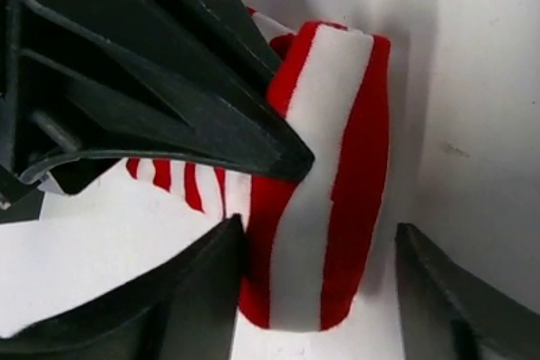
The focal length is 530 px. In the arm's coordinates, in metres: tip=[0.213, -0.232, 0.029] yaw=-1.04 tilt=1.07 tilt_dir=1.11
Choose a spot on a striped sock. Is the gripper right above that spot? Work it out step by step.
Striped sock: pixel (332, 113)
Spot straight below the gripper: (319, 232)
Gap right in the picture ≈ 0.011 m
Gap up in the picture ≈ 0.033 m
Picture right, in the arm's axes = (cos(yaw), sin(yaw)) = (cos(-1.04), sin(-1.04)) = (0.506, -0.862)
Picture up, in the arm's axes = (-sin(yaw), cos(yaw)) = (0.862, 0.506)
Move = gap right · picture right + gap up · picture up = 0.011 · (0.506, -0.862) + 0.033 · (0.862, 0.506) = (0.034, 0.007) m
Target = tip + move = (0.213, -0.232) + (0.034, 0.007) = (0.247, -0.225) m
Distance to move = √(0.034² + 0.007²) = 0.035 m
Lined up (within 0.02 m)? 0.035 ≥ 0.02, so no
